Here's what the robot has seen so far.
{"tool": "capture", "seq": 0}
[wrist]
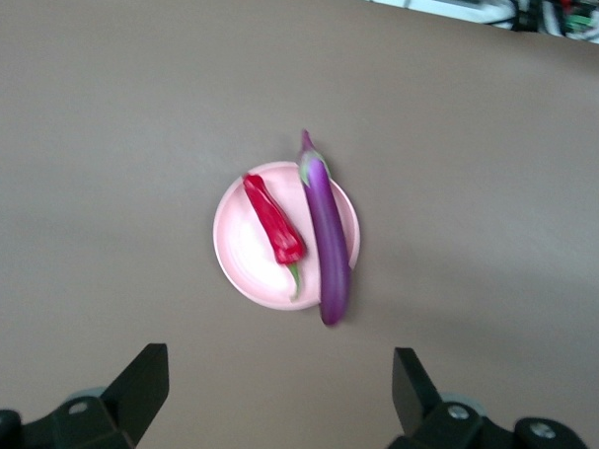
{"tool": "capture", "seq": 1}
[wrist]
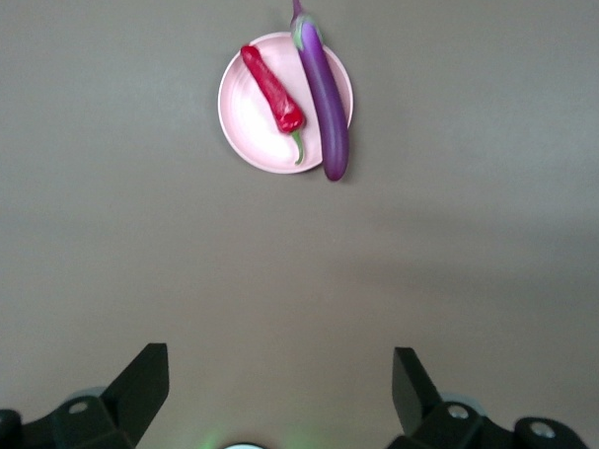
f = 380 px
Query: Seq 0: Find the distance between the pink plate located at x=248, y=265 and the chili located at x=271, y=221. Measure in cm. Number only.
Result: 8.6
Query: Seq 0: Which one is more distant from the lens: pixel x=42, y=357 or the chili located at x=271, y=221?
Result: pixel x=42, y=357
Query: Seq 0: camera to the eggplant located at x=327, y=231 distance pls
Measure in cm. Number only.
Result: 48.0
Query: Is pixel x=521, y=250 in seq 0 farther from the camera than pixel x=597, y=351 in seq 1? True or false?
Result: False.
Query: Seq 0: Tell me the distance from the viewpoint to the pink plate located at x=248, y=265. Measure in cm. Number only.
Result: 54.9
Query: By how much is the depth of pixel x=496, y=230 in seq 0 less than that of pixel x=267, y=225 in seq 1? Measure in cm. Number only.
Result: 10.0
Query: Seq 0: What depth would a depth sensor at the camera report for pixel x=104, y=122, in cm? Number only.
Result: 56.6
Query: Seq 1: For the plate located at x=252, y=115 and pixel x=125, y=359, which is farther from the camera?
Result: pixel x=125, y=359
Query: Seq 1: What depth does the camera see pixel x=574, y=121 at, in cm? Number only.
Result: 57.2
